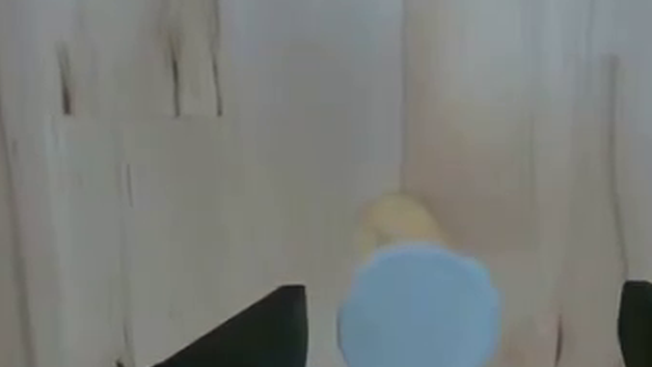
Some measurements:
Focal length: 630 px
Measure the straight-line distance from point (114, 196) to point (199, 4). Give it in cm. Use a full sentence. From point (114, 196) to point (199, 4) it is 5.3 centimeters.
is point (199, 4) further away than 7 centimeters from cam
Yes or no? Yes
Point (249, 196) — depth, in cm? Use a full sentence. Point (249, 196) sits 16.6 centimeters from the camera.
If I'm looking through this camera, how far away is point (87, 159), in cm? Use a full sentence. Relative to the camera, point (87, 159) sits at a depth of 16.5 centimeters.
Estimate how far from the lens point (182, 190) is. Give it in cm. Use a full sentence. Relative to the camera, point (182, 190) sits at a depth of 16.6 centimeters.
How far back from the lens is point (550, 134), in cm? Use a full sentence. The camera sees point (550, 134) at a depth of 16.0 centimeters.
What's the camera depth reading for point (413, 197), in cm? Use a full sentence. Point (413, 197) appears at a camera distance of 16.4 centimeters.
